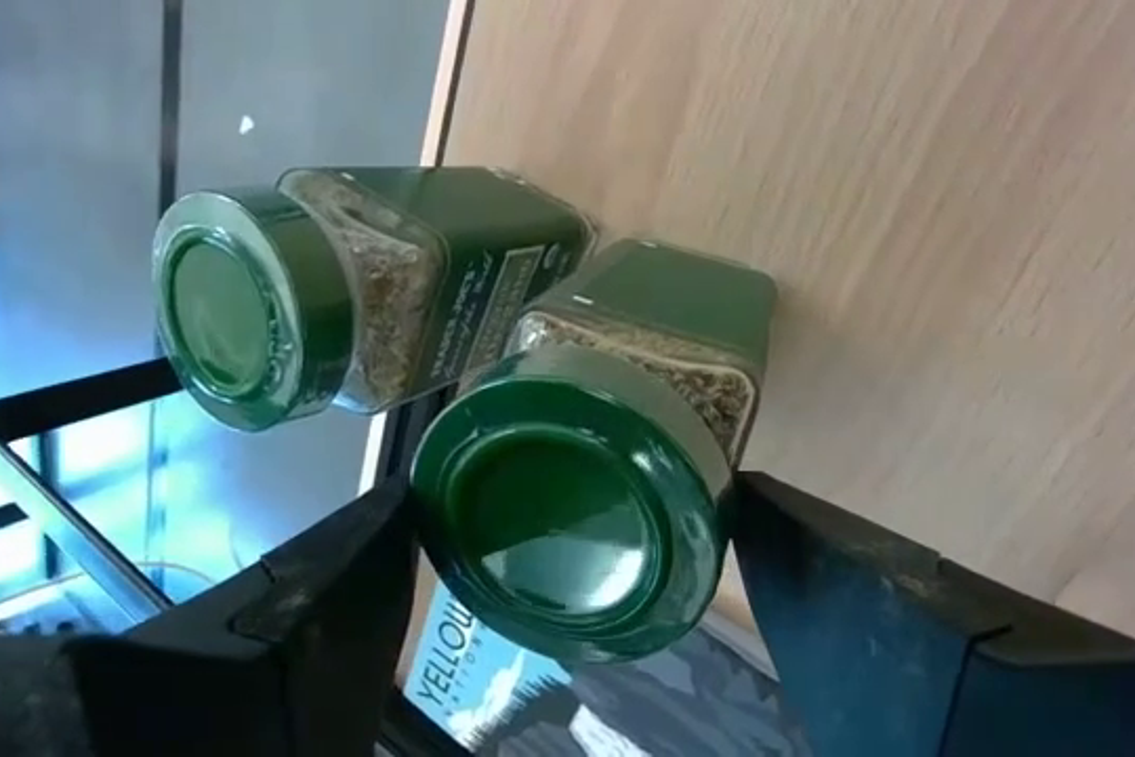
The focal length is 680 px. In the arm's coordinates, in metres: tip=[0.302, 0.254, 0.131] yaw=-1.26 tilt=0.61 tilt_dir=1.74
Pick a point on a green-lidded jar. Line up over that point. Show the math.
Green-lidded jar: at (591, 482)
Spot straight below the gripper: (583, 502)
Error right in the picture ≈ 0.010 m
Error up in the picture ≈ 0.011 m
Picture right, in the arm's axes = (cos(yaw), sin(yaw)) = (cos(-1.26), sin(-1.26)) = (0.306, -0.952)
Picture up, in the arm's axes = (-sin(yaw), cos(yaw)) = (0.952, 0.306)
Move = error right * picture right + error up * picture up = 0.010 * (0.306, -0.952) + 0.011 * (0.952, 0.306) = (0.014, -0.006) m
New position = tip + move = (0.302, 0.254) + (0.014, -0.006) = (0.316, 0.248) m
Length of the move = sqrt(0.014^2 + (-0.006)^2) = 0.015 m
Already lined up (within 0.02 m)? 0.015 < 0.02, so yes
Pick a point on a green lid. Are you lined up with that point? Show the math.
Green lid: at (566, 516)
Spot straight below the gripper: (583, 502)
Error right in the picture ≈ 0.006 m, after correcting for the viewing angle (in raw pixels, the point is left of the landing spot)
Error up in the picture ≈ 0.006 m, after correcting for the viewing angle (in raw pixels, the point is below the landing spot)
Picture right, in the arm's axes = (cos(yaw), sin(yaw)) = (cos(-1.26), sin(-1.26)) = (0.306, -0.952)
Picture up, in the arm's axes = (-sin(yaw), cos(yaw)) = (0.952, 0.306)
Move = error right * picture right + error up * picture up = 0.006 * (0.306, -0.952) + 0.006 * (0.952, 0.306) = (0.008, -0.004) m
New position = tip + move = (0.302, 0.254) + (0.008, -0.004) = (0.310, 0.250) m
Length of the move = sqrt(0.008^2 + (-0.004)^2) = 0.009 m
Lined up (within 0.02 m)? 0.009 < 0.02, so yes
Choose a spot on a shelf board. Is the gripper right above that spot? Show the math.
Shelf board: at (894, 251)
Spot straight below the gripper: (583, 502)
Error right in the picture ≈ 0.029 m
Error up in the picture ≈ 0.036 m
Picture right, in the arm's axes = (cos(yaw), sin(yaw)) = (cos(-1.26), sin(-1.26)) = (0.306, -0.952)
Picture up, in the arm's axes = (-sin(yaw), cos(yaw)) = (0.952, 0.306)
Move = error right * picture right + error up * picture up = 0.029 * (0.306, -0.952) + 0.036 * (0.952, 0.306) = (0.043, -0.017) m
New position = tip + move = (0.302, 0.254) + (0.043, -0.017) = (0.345, 0.237) m
Length of the move = sqrt(0.043^2 + (-0.017)^2) = 0.046 m
Lined up (within 0.02 m)? 0.046 >= 0.02, so no
